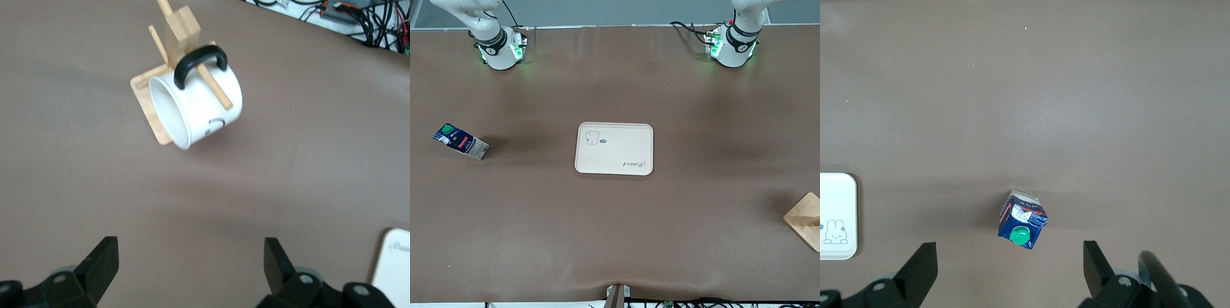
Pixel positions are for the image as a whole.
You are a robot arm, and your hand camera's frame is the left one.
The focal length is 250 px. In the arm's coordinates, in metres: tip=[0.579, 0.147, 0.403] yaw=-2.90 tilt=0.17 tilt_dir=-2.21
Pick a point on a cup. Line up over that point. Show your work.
Cup: at (198, 102)
Where the gripper would land: (180, 187)
Error right in the picture ~ 0.018 m
Error up in the picture ~ 0.125 m
Picture right, in the arm's axes = (cos(yaw), sin(yaw)) = (cos(-2.90), sin(-2.90)) = (-0.971, -0.239)
Picture up, in the arm's axes = (-sin(yaw), cos(yaw)) = (0.239, -0.971)
Move = error right * picture right + error up * picture up = 0.018 * (-0.971, -0.239) + 0.125 * (0.239, -0.971) = (0.012, -0.126) m
Goal = tip + move = (0.579, 0.147) + (0.012, -0.126) = (0.591, 0.021) m
Distance to move = sqrt(0.012**2 + (-0.126)**2) = 0.127 m
Lined up before the move (within 0.02 m)? 0.127 >= 0.02, so no
